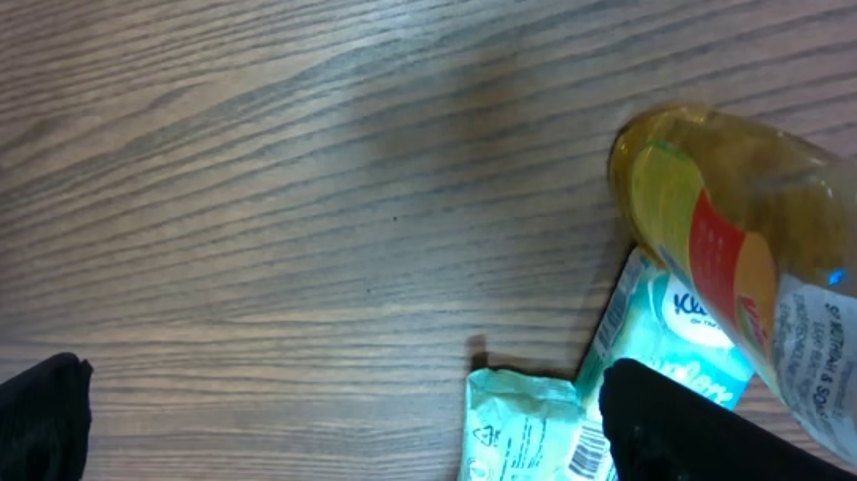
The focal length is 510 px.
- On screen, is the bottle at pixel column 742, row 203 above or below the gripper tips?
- Above.
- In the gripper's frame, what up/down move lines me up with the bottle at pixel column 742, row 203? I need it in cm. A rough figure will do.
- Up: 2 cm.
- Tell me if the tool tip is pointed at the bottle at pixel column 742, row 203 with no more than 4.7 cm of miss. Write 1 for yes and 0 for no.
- 0
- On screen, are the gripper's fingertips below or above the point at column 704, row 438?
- Above.
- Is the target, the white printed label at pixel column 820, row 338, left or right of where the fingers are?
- Right.
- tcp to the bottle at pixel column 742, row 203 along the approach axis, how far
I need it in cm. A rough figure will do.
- 3 cm.
